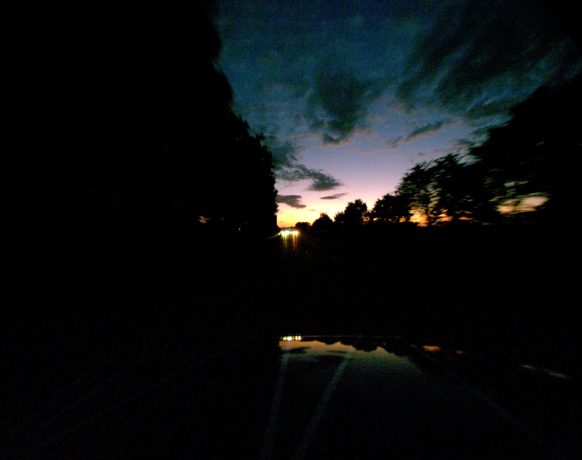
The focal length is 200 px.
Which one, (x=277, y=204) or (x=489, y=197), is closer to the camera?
(x=489, y=197)

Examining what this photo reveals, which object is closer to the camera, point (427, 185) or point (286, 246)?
point (286, 246)

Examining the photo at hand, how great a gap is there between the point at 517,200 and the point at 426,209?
8.60 m

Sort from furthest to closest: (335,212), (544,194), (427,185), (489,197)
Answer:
(335,212), (427,185), (489,197), (544,194)

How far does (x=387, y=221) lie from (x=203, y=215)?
44.3 m

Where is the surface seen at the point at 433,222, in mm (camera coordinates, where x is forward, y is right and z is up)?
(31079, 21514, 1450)

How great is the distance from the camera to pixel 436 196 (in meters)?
27.5

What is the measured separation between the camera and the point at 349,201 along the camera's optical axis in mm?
65523

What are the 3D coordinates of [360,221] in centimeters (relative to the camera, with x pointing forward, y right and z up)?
(6199, 2058, 336)

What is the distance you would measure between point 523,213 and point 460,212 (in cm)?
927

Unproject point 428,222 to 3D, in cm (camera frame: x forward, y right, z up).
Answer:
(3134, 2084, 155)

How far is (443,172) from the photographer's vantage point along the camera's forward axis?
96.5ft

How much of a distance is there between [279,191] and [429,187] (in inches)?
967

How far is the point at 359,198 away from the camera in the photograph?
64630mm

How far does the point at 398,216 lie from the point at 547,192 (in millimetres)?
20790

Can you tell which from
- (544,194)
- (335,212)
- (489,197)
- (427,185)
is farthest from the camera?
(335,212)

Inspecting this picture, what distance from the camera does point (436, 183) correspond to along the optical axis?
92.7 feet

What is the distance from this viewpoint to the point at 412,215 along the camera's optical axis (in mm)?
37565

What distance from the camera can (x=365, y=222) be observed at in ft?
217

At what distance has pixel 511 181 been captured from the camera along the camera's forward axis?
17.6m

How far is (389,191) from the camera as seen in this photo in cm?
3708

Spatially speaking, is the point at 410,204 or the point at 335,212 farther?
the point at 335,212

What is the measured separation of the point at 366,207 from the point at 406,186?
33.0 m
